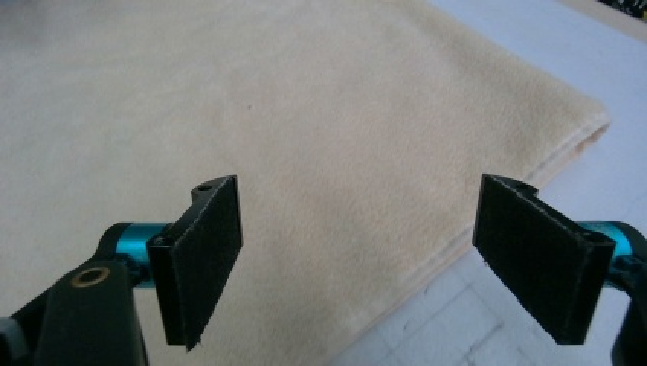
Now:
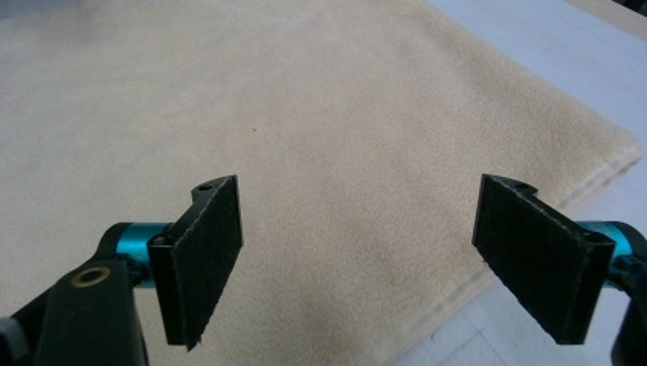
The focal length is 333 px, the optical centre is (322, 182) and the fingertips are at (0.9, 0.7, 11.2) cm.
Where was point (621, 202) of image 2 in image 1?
[595, 167]
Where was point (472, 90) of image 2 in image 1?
[455, 69]
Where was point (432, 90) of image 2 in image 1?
[418, 70]
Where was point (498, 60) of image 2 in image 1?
[478, 41]
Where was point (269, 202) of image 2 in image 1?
[266, 171]
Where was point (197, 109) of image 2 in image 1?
[192, 88]
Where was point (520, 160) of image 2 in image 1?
[502, 129]
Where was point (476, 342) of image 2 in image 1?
[467, 294]
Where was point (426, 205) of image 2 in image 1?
[416, 171]
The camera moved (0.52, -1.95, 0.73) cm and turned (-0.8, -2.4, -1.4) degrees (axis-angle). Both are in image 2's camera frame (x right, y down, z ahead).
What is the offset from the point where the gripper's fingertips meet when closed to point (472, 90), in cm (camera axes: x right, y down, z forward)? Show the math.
In image 1: (455, 69)
Lens distortion: small
Without the rotation = (455, 69) rotated by (0.8, 2.4, 1.4) degrees = (475, 65)
Parallax in y = 65 − 90 = -25 px
Pixels from centre = 65 − 182 = -117 px
Depth = (focal length × move down − pixels from centre × move ahead) / parallax = (333 × (-1.95) − (-117) × 0.73) / (-25) = (-649.35 − (-85.41)) / (-25) = -563.94 / (-25) = 22.6 cm
Right of the camera = (x − centre x) × depth / focal length = (472 − 322) × 22.6 / 333 = 10.2 cm
Down from the camera = (y − centre y) × depth / focal length = (90 − 182) × 22.6 / 333 = -6.2 cm
Offset = (right, down, depth) − fingertips = (10.2, -6.2, 22.6) − (0.9, 0.7, 11.2) = (9.3, -6.9, 11.4) cm
Between the fingers? no
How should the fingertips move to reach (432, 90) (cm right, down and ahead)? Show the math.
In image 1: (418, 70)
Lens distortion: small
Without the rotation = (418, 70) rotated by (0.8, 2.4, 1.4) degrees = (437, 66)
Parallax in y = 66 − 90 = -24 px
Pixels from centre = 66 − 182 = -116 px
Depth = (focal length × move down − pixels from centre × move ahead) / parallax = (333 × (-1.95) − (-116) × 0.73) / (-24) = (-649.35 − (-84.68)) / (-24) = -564.67 / (-24) = 23.5 cm
Right of the camera = (x − centre x) × depth / focal length = (432 − 322) × 23.5 / 333 = 7.8 cm
Down from the camera = (y − centre y) × depth / focal length = (90 − 182) × 23.5 / 333 = -6.5 cm
Offset = (right, down, depth) − fingertips = (7.8, -6.5, 23.5) − (0.9, 0.7, 11.2) = (6.9, -7.2, 12.3) cm
Between the fingers? no
